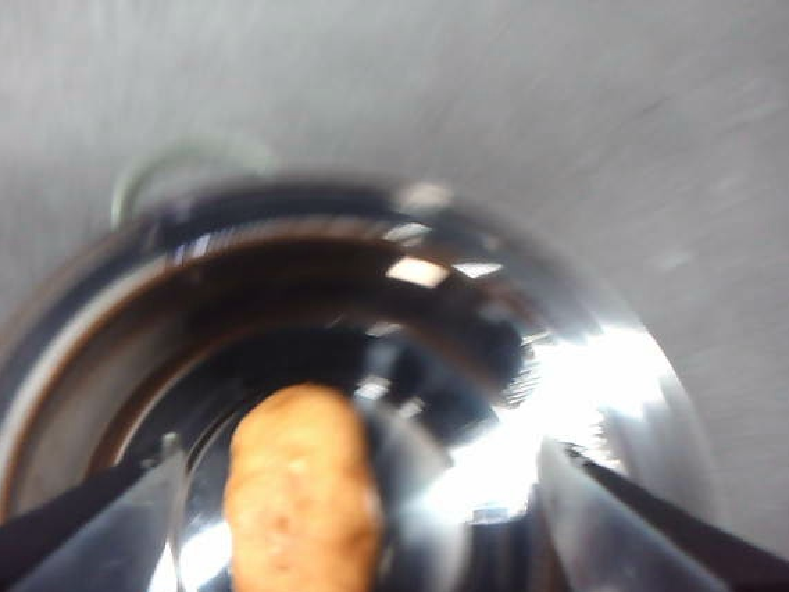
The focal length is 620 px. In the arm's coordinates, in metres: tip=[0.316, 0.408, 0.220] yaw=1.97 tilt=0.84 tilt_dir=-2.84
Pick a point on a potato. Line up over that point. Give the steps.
Potato: pixel (302, 512)
Spot straight below the gripper: (330, 527)
Error right in the image ≈ -0.010 m
Error up in the image ≈ 0.004 m
Image right, in the arm's axes = (cos(yaw), sin(yaw)) = (cos(1.97), sin(1.97)) = (-0.389, 0.921)
Image up, in the arm's axes = (-sin(yaw), cos(yaw)) = (-0.921, -0.389)
Move = error right × image right + error up × image up = -0.010 × (-0.389, 0.921) + 0.004 × (-0.921, -0.389) = (0.000, -0.011) m
Goal = tip + move = (0.316, 0.408) + (0.000, -0.011) = (0.316, 0.397) m
Length of the move = √(0.000² + (-0.011)²) = 0.011 m
Lined up before moving (within 0.02 m)? 0.011 < 0.02, so yes
